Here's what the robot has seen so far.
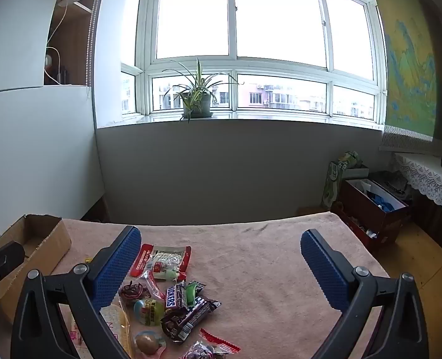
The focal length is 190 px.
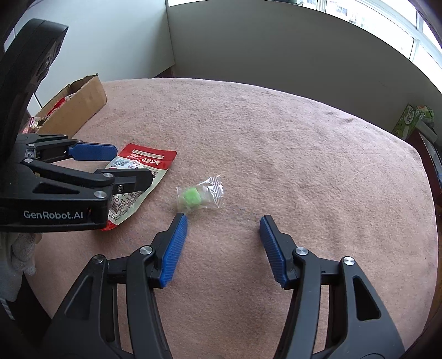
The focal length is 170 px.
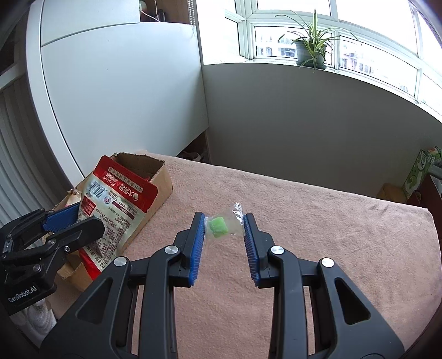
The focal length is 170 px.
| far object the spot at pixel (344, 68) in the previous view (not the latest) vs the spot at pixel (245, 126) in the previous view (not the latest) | The spot at pixel (344, 68) in the previous view (not the latest). |
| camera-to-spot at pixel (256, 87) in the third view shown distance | 62.2 centimeters. |
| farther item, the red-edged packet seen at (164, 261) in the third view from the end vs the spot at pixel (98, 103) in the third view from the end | The spot at pixel (98, 103) in the third view from the end. |
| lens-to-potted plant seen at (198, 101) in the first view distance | 69.5 centimeters. |
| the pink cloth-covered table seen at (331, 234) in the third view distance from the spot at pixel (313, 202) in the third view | 6.8 centimeters. |
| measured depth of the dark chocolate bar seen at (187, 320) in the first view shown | 19.0 centimeters. |
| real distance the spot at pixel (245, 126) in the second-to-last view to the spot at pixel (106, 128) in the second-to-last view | 19.9 centimeters. |
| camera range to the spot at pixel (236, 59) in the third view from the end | 130.8 centimeters. |
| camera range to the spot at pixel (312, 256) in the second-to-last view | 6.8 centimeters. |
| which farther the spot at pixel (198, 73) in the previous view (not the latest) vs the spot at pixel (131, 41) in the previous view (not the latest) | The spot at pixel (198, 73) in the previous view (not the latest). |
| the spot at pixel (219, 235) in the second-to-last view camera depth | 12.0 centimeters. |
